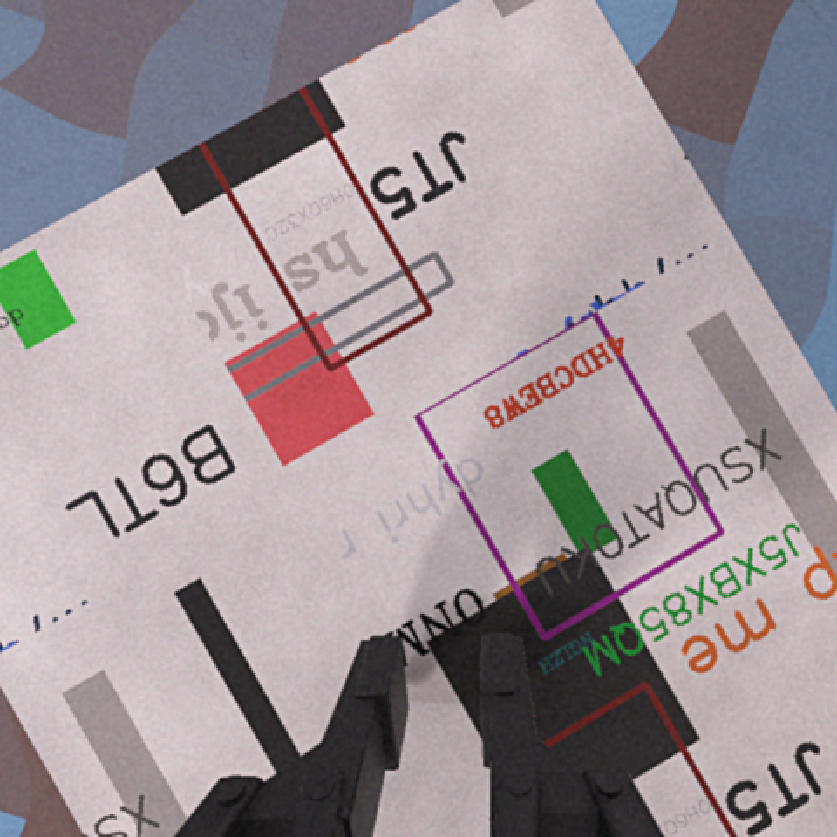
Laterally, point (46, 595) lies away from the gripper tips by 3.8 inches to the left.
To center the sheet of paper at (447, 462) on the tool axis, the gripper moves 0.0 inches to the right and 1.6 inches up.
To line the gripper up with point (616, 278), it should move 1.7 inches to the right and 3.2 inches up.
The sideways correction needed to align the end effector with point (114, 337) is 3.2 inches to the left.
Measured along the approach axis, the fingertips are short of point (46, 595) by 0.5 inches.
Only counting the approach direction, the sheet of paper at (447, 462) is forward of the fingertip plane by 1.1 inches.
